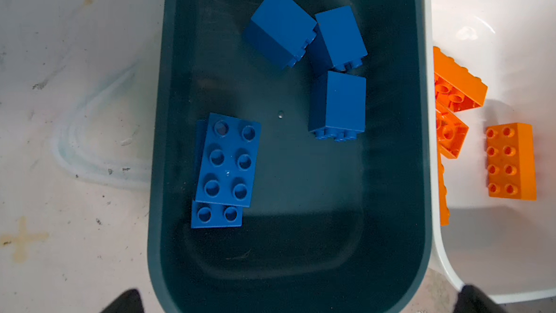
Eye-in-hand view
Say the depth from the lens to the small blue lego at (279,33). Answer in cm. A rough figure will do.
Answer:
~22 centimeters
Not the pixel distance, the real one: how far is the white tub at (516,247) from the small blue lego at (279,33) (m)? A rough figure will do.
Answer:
~0.27 meters
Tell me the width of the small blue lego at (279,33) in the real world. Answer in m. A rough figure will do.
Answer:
~0.04 meters
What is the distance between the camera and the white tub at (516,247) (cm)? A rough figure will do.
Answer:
~28 centimeters
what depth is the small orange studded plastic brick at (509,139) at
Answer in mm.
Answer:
~291 millimeters
